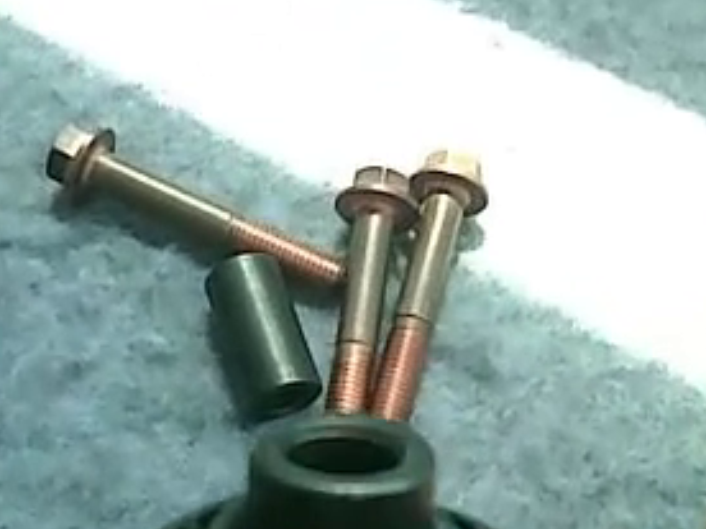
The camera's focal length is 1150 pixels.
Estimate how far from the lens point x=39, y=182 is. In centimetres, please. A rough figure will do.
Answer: 29
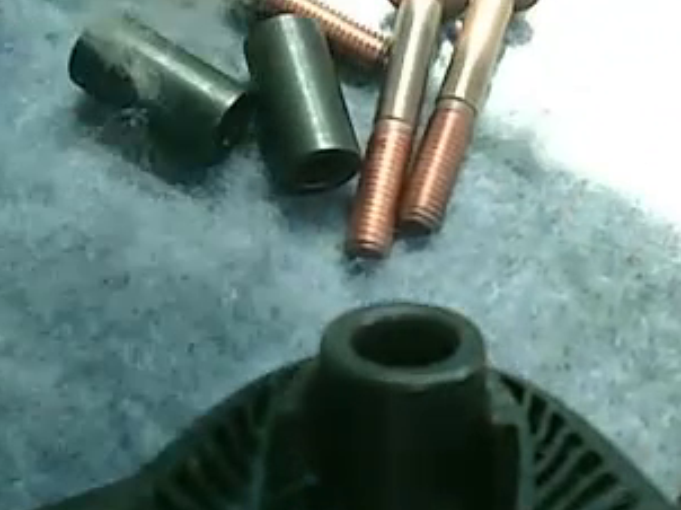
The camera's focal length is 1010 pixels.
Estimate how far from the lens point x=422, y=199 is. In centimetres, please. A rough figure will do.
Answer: 21
